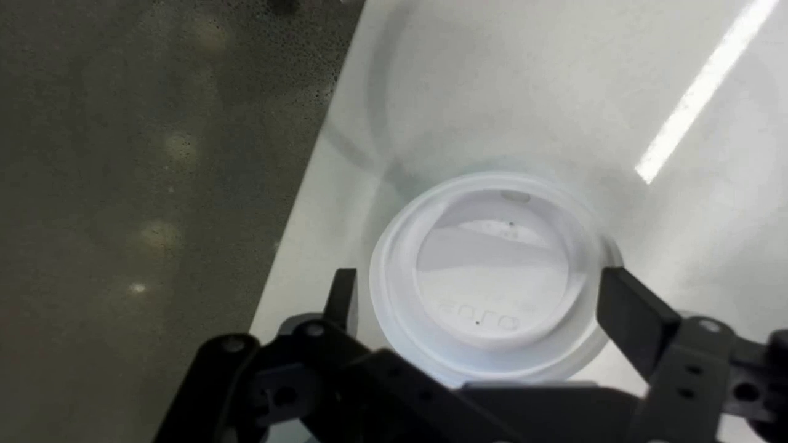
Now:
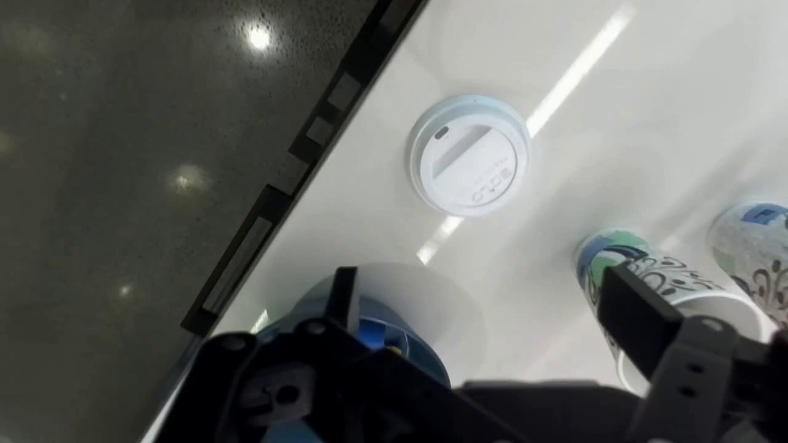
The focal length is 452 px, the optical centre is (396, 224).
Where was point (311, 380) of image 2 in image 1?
on the gripper
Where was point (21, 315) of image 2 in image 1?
[152, 398]
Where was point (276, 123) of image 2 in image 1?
hidden
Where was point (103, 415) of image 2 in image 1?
out of view
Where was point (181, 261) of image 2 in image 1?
hidden
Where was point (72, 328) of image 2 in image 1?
hidden
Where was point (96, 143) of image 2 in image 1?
[200, 230]
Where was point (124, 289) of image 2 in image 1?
hidden
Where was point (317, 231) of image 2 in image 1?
hidden
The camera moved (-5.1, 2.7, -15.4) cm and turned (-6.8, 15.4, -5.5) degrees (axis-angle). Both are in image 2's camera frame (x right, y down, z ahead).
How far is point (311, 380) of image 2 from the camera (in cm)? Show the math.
In image 1: it moves with the camera, so can't triangulate
Depth by eye ≈ 11.1 cm
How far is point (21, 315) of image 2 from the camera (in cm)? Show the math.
In image 1: (152, 398)
Lens distortion: small
Without the rotation = (152, 398) rotated by (6.8, -15.4, 5.5) degrees = (-39, 335)
Shift in x = -39 − 21 = -60 px
Pixels from centre = -39 − 396 = -435 px
Depth = (focal length × move right − pixels from centre × move ahead) / shift = (452 × (-5.1) − (-435) × (-15.4)) / (-60) = (-2305.2 − 6699) / (-60) = -9004.2 / (-60) = 150.1 cm
